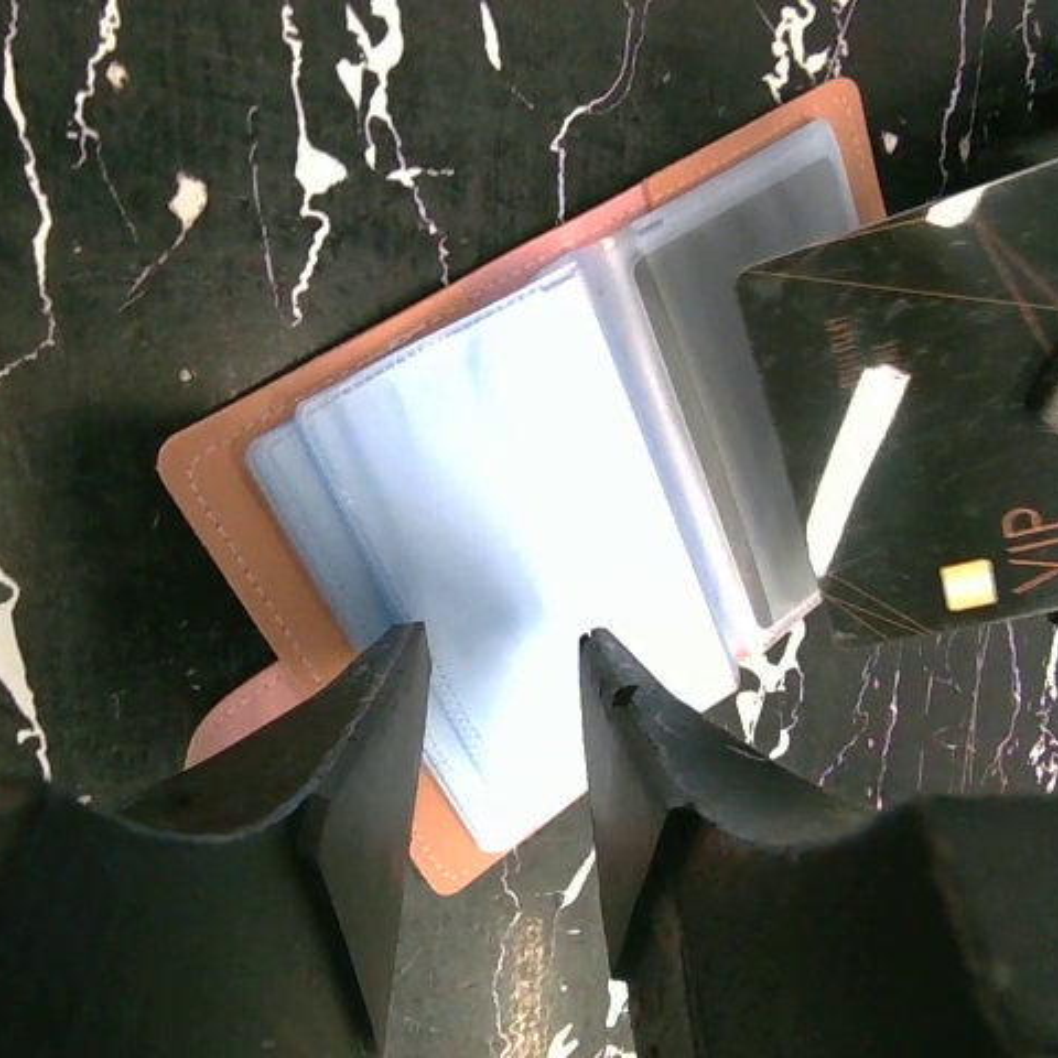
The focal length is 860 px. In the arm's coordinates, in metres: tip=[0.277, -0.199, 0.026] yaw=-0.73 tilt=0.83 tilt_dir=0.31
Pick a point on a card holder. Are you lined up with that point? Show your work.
Card holder: at (463, 486)
Where the gripper would land if it went straight down: (474, 634)
Offset right in the image ≈ -0.002 m
Offset up in the image ≈ 0.028 m
Image right, in the arm's axes = (cos(yaw), sin(yaw)) = (cos(-0.73), sin(-0.73)) = (0.745, -0.667)
Image up, in the arm's axes = (-sin(yaw), cos(yaw)) = (0.667, 0.745)
Move = offset right × image right + offset up × image up = -0.002 × (0.745, -0.667) + 0.028 × (0.667, 0.745) = (0.017, 0.022) m
Goal = tip + move = (0.277, -0.199) + (0.017, 0.022) = (0.294, -0.177) m
Distance to move = √(0.017² + 0.022²) = 0.028 m
Lined up (within 0.02 m)? 0.028 ≥ 0.02, so no
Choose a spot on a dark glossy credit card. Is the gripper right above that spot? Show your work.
Dark glossy credit card: at (915, 419)
Where the gripper would land if it went straight down: (474, 634)
Offset right in the image ≈ 0.070 m
Offset up in the image ≈ 0.040 m
Image right, in the arm's axes = (cos(yaw), sin(yaw)) = (cos(-0.73), sin(-0.73)) = (0.745, -0.667)
Image up, in the arm's axes = (-sin(yaw), cos(yaw)) = (0.667, 0.745)
Move = offset right × image right + offset up × image up = 0.070 × (0.745, -0.667) + 0.040 × (0.667, 0.745) = (0.079, -0.017) m
Goal = tip + move = (0.277, -0.199) + (0.079, -0.017) = (0.356, -0.216) m
Distance to move = √(0.079² + (-0.017)²) = 0.081 m
Lined up (within 0.02 m)? 0.081 ≥ 0.02, so no
